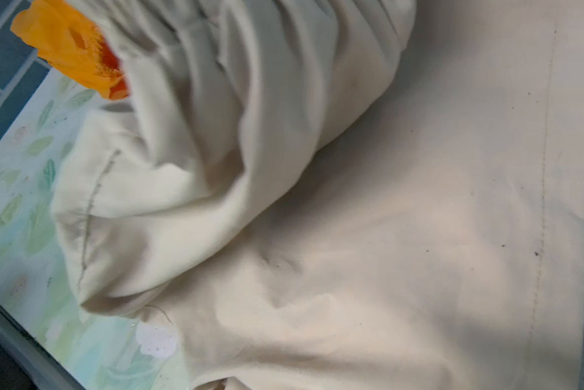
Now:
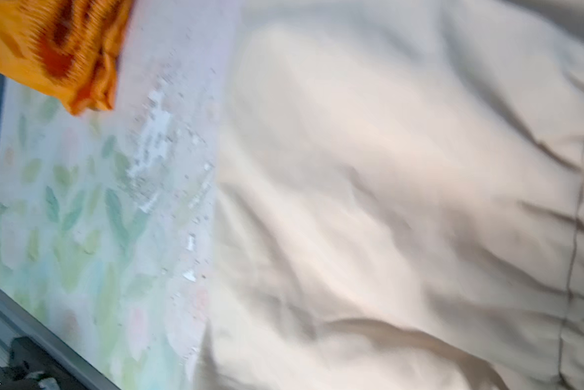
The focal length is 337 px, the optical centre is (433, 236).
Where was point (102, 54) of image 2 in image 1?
hidden
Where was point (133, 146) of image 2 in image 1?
hidden
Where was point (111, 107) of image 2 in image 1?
hidden
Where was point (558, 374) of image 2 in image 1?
moved
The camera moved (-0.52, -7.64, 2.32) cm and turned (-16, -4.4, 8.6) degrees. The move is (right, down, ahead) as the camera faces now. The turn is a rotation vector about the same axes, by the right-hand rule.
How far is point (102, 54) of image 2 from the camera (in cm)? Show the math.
Match in image 1: hidden, so can't triangulate
Depth ≈ 31.2 cm
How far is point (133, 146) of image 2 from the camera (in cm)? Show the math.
Match in image 1: hidden, so can't triangulate
Depth ≈ 30.6 cm
